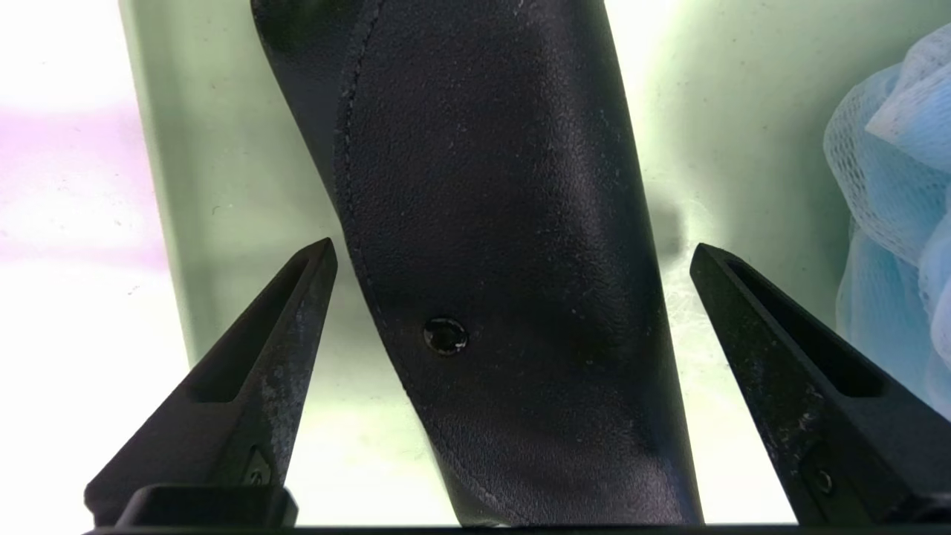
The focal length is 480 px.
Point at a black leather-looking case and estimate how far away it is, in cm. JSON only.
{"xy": [457, 101], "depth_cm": 9.1}
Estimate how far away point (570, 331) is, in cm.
10.3
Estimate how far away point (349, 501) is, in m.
0.161
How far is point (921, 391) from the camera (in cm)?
9.4
